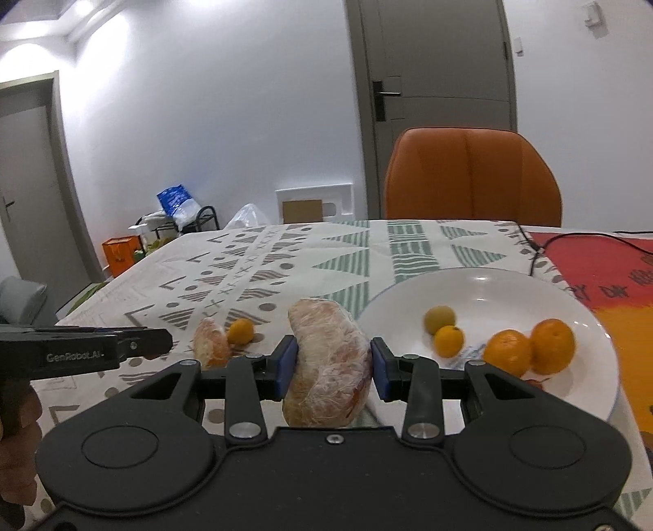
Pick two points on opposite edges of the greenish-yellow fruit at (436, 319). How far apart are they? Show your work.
Physical size ~ 2.8 cm
Edge pixels: (423, 326), (454, 311)
Size in the image = sqrt((454 - 423)**2 + (326 - 311)**2) = 34 px
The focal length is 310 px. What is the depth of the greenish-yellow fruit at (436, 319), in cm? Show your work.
Depth = focal length * physical size / size in the image = 310 * 2.8 / 34 = 25.5 cm
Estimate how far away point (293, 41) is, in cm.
134.1
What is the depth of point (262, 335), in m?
0.282
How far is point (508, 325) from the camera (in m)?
0.236
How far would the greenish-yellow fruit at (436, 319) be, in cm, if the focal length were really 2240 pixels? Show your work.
Depth = focal length * physical size / size in the image = 2240 * 2.8 / 34 = 184.5 cm
